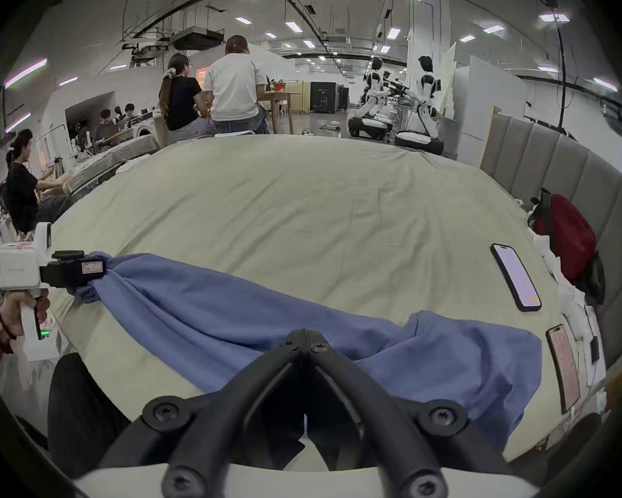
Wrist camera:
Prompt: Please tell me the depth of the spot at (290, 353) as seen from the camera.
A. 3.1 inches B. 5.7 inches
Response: A. 3.1 inches

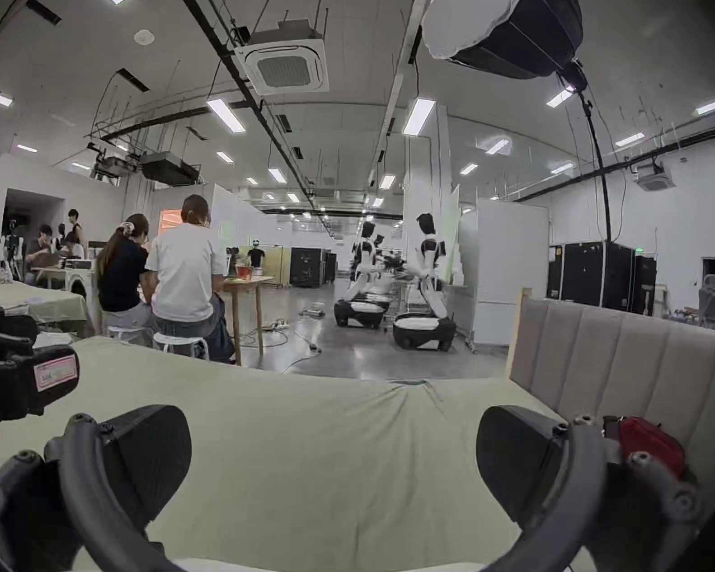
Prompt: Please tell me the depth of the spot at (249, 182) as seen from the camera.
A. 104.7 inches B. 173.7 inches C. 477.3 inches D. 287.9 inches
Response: D. 287.9 inches

